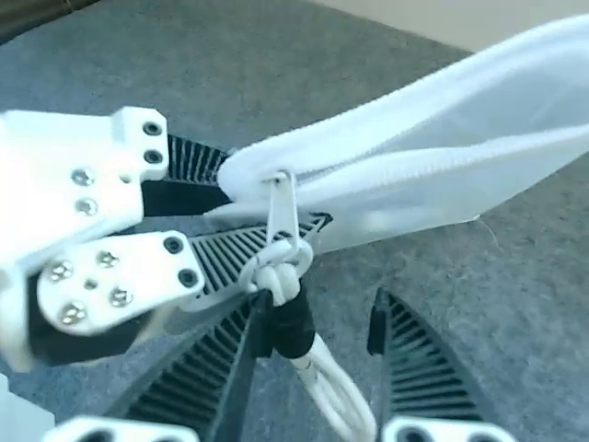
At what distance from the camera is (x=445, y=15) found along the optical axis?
496 mm

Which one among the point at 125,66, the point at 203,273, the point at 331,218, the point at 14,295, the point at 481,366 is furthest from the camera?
the point at 125,66

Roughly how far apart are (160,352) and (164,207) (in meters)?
0.143

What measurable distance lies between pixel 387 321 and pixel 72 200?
9.2cm

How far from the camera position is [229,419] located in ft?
0.287

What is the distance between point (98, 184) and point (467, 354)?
22.5cm

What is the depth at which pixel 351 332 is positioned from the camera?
0.264 m

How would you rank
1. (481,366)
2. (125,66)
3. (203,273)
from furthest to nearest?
(125,66), (481,366), (203,273)

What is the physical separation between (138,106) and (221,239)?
1.171 ft

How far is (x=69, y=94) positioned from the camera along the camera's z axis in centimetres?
46.2

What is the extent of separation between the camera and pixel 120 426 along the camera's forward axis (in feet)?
0.236

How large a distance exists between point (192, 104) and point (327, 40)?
0.615 ft

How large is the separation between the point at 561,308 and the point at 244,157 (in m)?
0.240

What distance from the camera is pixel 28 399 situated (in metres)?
0.247

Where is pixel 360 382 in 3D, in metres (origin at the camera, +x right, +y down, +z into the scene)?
(0.032, 0.095, 0.245)

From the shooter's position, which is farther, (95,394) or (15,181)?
(95,394)

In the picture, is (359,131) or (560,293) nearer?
(359,131)

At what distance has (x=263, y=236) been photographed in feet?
0.497

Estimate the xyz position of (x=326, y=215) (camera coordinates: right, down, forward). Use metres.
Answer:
(0.008, -0.002, 0.165)

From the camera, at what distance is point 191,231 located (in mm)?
324

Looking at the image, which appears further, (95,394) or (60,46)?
(60,46)

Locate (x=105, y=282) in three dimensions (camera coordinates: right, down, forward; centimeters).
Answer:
(-5.3, 1.6, 11.0)

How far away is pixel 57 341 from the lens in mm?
106
